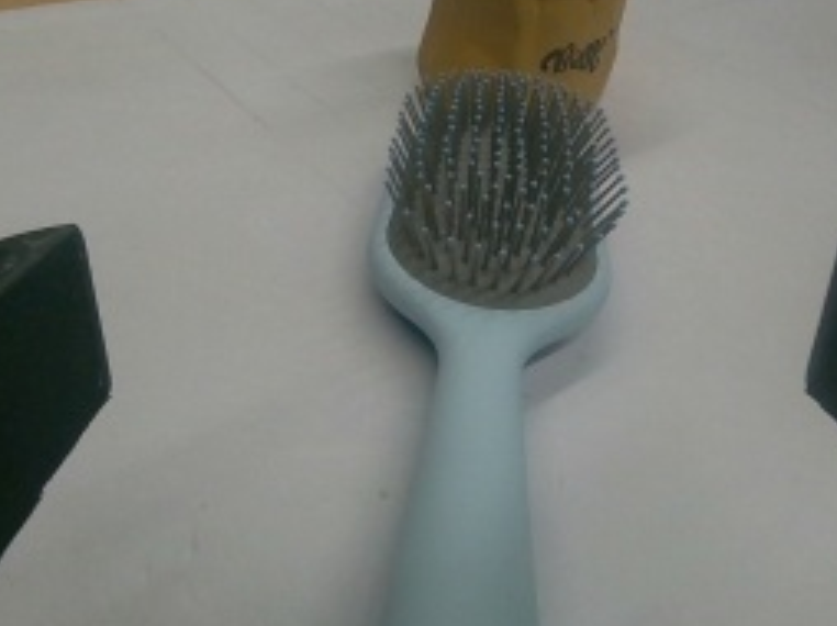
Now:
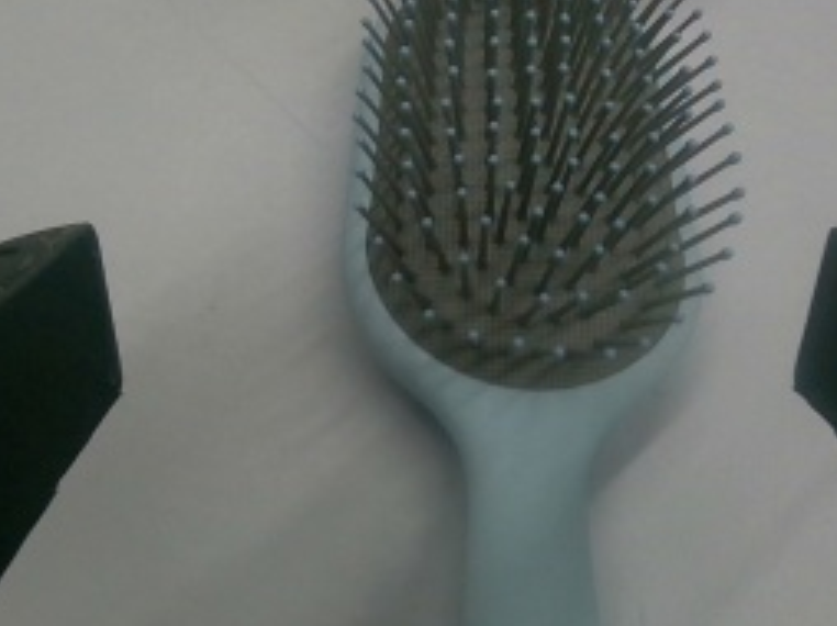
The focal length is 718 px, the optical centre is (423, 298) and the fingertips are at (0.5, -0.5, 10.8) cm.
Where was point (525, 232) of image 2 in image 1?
[494, 219]
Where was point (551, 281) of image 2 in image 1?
[507, 244]
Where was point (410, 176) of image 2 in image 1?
[420, 197]
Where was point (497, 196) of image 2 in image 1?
[477, 205]
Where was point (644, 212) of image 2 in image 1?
[571, 217]
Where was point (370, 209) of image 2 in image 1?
[393, 211]
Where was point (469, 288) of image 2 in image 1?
[450, 248]
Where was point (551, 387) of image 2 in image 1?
[502, 307]
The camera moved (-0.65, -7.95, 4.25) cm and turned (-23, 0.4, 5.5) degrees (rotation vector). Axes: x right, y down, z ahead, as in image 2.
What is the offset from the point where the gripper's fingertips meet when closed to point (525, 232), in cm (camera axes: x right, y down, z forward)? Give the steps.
Match in image 1: (494, 219)
Lens distortion: small
With the camera's turn undone = (494, 219) rotated by (23, -0.4, -5.5) degrees = (474, -112)
Parallax in y = -112 − 232 = -344 px
Pixels from centre = -112 − 298 = -410 px
Depth = (focal length × move down − pixels from centre × move ahead) ÷ parallax = (718 × (-7.95) − (-410) × 4.25) ÷ (-344) = (-5708.1 − (-1742.5)) ÷ (-344) = -3965.6 ÷ (-344) = 11.5 cm
Right of the camera = (x − centre x) × depth ÷ focal length = (525 − 423) × 11.5 ÷ 718 = 1.6 cm
Down from the camera = (y − centre y) × depth ÷ focal length = (232 − 298) × 11.5 ÷ 718 = -1.1 cm
From the fingertips = (right, down, depth) − fingertips = (1.6, -1.1, 11.5) − (0.5, -0.5, 10.8) = (1.1, -0.6, 0.7) cm
Would closing now pinch that exact spot? maybe
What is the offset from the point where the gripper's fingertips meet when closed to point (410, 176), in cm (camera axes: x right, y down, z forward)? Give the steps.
Match in image 1: (420, 197)
Lens distortion: small
With the camera's turn undone = (420, 197) rotated by (23, -0.4, -5.5) degrees = (387, -132)
Parallax in y = -132 − 176 = -308 px
Pixels from centre = -132 − 298 = -430 px
Depth = (focal length × move down − pixels from centre × move ahead) ÷ parallax = (718 × (-7.95) − (-430) × 4.25) ÷ (-308) = (-5708.1 − (-1827.5)) ÷ (-308) = -3880.6 ÷ (-308) = 12.6 cm
Right of the camera = (x − centre x) × depth ÷ focal length = (410 − 423) × 12.6 ÷ 718 = -0.2 cm
Down from the camera = (y − centre y) × depth ÷ focal length = (176 − 298) × 12.6 ÷ 718 = -2.1 cm
From the fingertips = (right, down, depth) − fingertips = (-0.2, -2.1, 12.6) − (0.5, -0.5, 10.8) = (-0.7, -1.6, 1.8) cm
Would closing now pinch that exact spot? no
